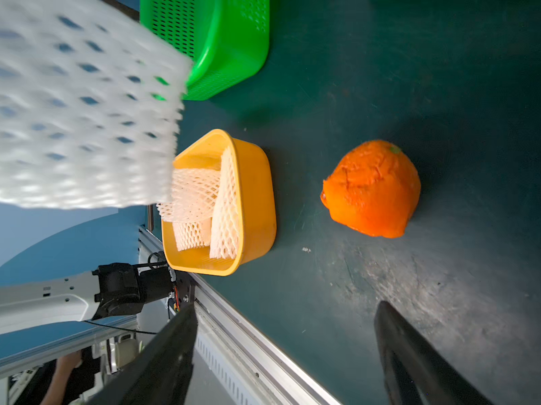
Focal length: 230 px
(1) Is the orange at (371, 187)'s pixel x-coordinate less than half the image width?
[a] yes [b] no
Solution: b
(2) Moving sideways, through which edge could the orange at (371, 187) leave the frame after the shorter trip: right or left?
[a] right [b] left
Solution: a
